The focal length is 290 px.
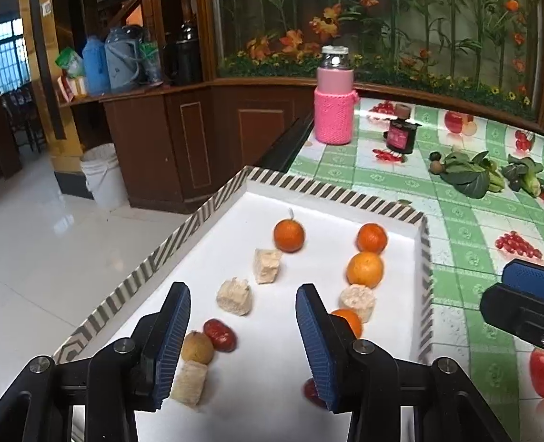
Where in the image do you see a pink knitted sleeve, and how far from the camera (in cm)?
[335, 111], 50.3 cm

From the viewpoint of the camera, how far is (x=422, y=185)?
42.1 centimetres

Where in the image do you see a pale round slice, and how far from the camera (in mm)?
(358,302), 218 mm

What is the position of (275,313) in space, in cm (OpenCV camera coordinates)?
(0.4, 7.4, 22.9)

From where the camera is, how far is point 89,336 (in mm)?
166

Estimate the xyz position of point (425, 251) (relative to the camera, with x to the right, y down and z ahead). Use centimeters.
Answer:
(15.0, 2.9, 25.8)

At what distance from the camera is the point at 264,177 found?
0.35 m

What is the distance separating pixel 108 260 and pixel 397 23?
1845 mm

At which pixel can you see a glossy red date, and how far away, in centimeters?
[219, 335], 19.2 centimeters

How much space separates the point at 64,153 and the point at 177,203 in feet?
3.35

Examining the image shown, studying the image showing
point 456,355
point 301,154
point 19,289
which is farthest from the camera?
point 19,289

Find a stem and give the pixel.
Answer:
[290,214]

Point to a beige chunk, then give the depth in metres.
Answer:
(235, 296), 0.213 metres

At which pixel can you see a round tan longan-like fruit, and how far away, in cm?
(196, 346), 17.6 cm

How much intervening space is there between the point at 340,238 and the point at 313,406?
0.18m

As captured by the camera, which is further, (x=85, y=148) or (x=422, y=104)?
(x=85, y=148)

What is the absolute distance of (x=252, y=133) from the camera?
1454 mm

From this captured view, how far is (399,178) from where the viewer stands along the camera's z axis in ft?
1.43

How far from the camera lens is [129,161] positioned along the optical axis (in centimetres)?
151.7

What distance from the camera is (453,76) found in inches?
43.57

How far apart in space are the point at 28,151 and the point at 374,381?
4.44 meters

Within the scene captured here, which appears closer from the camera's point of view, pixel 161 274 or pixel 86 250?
pixel 161 274

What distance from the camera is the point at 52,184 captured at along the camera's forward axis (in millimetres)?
2052
